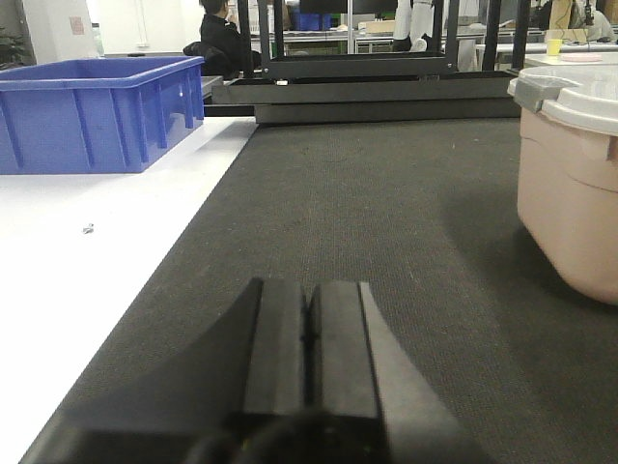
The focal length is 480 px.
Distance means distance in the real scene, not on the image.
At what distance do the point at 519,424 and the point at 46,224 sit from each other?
58.4 centimetres

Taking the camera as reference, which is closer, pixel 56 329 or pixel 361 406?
pixel 361 406

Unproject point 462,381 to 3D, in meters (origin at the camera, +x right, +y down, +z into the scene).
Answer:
(0.101, 0.106, 0.299)

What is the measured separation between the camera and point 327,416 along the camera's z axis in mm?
71

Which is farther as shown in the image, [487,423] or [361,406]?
[487,423]

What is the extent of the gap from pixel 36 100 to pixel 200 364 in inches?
32.35

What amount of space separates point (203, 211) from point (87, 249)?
5.53 inches

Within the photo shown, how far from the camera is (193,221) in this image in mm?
574

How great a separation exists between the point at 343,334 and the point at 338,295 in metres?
0.014

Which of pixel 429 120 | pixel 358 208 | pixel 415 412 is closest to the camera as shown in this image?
pixel 415 412

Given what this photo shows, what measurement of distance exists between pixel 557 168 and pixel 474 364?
0.171 meters

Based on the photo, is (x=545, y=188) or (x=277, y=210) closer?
(x=545, y=188)

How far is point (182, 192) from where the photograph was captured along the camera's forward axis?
70.4cm

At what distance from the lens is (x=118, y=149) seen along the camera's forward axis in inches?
30.97

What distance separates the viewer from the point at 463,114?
99.4cm

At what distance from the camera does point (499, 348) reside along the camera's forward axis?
327 mm

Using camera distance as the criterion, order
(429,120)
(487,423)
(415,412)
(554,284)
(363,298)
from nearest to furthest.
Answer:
(415,412) < (363,298) < (487,423) < (554,284) < (429,120)

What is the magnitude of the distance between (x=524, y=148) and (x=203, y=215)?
1.203 ft

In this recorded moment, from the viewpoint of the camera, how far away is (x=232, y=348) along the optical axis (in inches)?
3.28

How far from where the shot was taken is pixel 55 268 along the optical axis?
1.650 ft

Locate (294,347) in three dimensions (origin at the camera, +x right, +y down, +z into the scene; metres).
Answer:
(-0.001, 0.024, 0.085)

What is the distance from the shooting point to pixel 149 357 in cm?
34.0

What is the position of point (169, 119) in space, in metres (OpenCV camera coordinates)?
(-0.243, -0.170, 0.899)
